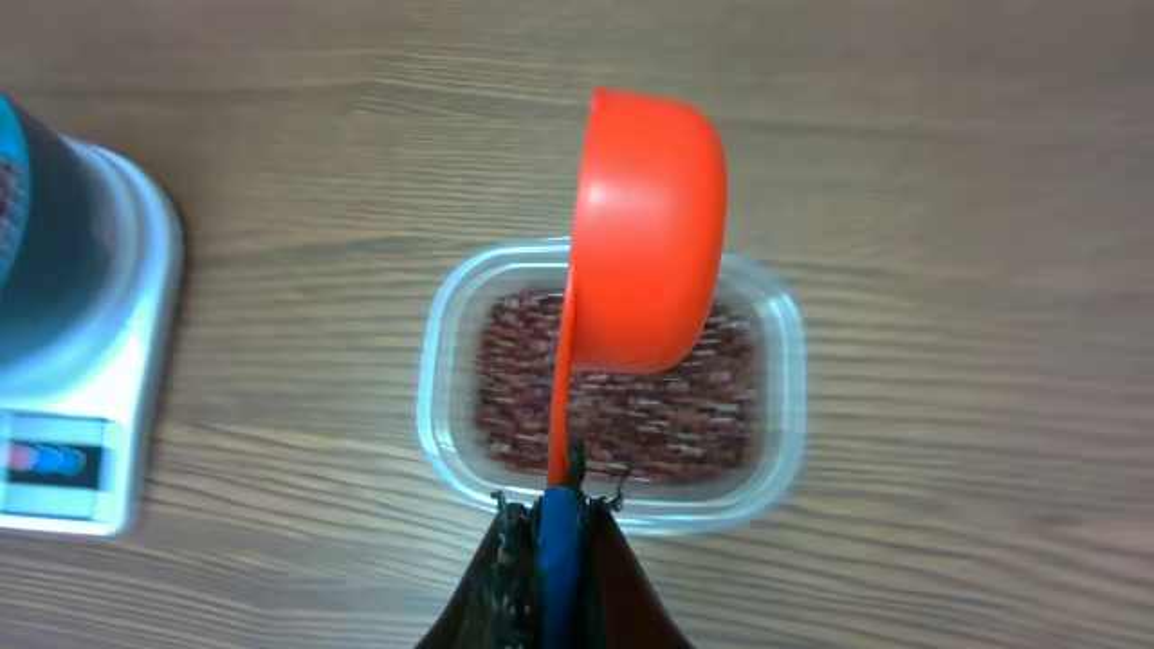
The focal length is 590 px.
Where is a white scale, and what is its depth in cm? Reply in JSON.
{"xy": [82, 381], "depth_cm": 32.1}
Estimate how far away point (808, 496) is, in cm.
29.4
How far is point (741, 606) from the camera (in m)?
0.29
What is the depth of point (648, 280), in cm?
12.6
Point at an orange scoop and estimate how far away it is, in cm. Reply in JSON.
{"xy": [651, 186], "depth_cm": 12.4}
